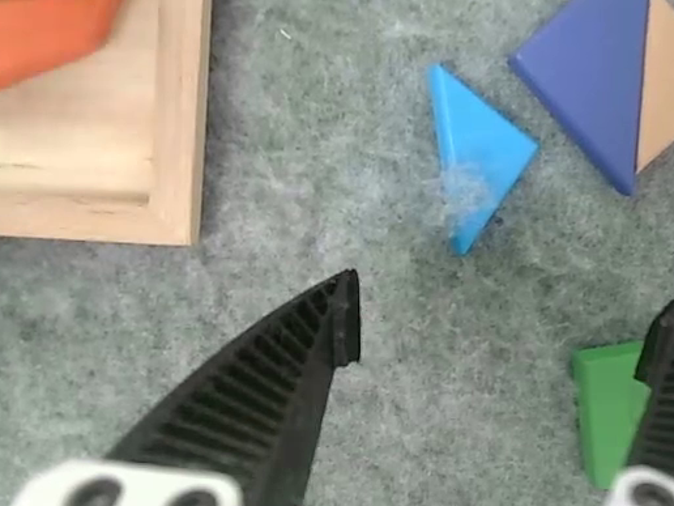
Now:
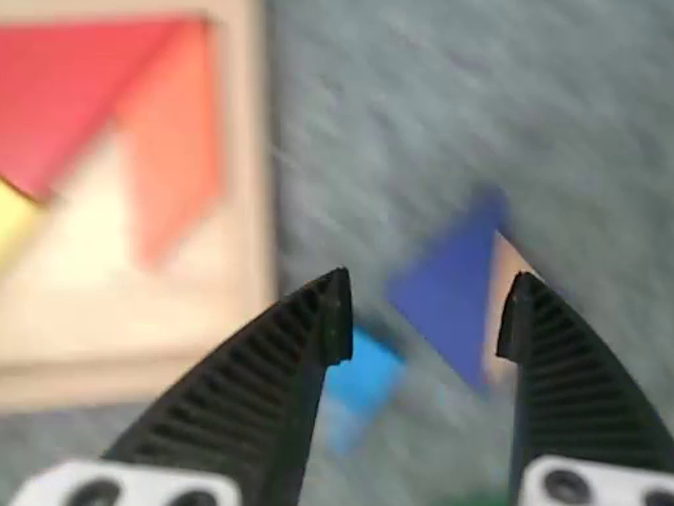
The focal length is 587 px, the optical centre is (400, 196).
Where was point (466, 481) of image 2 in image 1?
[602, 306]
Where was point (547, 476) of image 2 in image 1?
on the gripper
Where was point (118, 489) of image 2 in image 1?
on the gripper
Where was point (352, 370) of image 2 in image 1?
[472, 144]
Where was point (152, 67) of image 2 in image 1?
out of view
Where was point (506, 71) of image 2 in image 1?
out of view
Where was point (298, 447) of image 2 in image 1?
on the gripper
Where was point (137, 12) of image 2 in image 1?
out of view
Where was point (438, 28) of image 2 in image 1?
out of view
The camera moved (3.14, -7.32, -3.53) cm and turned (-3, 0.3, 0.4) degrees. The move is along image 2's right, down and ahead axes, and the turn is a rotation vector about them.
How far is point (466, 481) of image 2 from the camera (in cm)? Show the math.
Match in image 1: (602, 306)
Lens distortion: small
With the camera's turn undone = (602, 306) rotated by (3, -0.3, -0.4) degrees = (598, 273)
Parallax in y = 273 - 481 = -208 px
Pixels from centre = 273 - 196 = 77 px
Depth = (focal length * move down - pixels from centre * move ahead) / parallax = (587 * (-7.32) - 77 * (-3.53)) / (-208) = (-4296.84 - (-271.81)) / (-208) = -4025.03 / (-208) = 19.4 cm
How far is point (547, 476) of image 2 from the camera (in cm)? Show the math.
Match in image 1: it moves with the camera, so can't triangulate
Depth: about 7.3 cm
